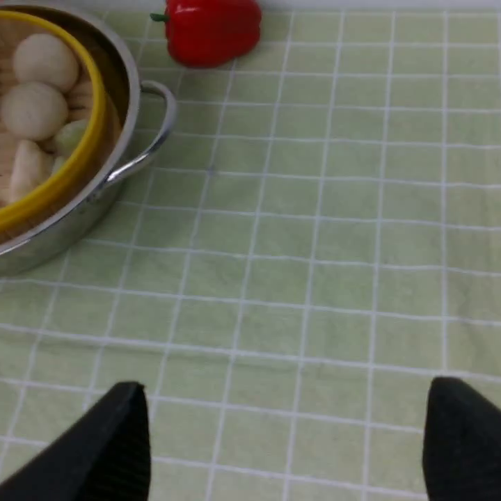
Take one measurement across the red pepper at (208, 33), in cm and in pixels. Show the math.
Real span: about 8.9 cm
Edges: (165, 33), (259, 33)
Span in the image = 259 - 165 = 94 px
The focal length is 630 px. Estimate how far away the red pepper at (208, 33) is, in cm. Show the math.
Depth = focal length * real span / span in the image = 630 * 8.9 / 94 = 59.6 cm
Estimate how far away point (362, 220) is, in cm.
49.4
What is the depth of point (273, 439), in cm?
41.7
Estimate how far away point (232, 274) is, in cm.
48.4
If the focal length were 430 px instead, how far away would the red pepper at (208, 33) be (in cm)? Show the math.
Depth = focal length * real span / span in the image = 430 * 8.9 / 94 = 40.7 cm
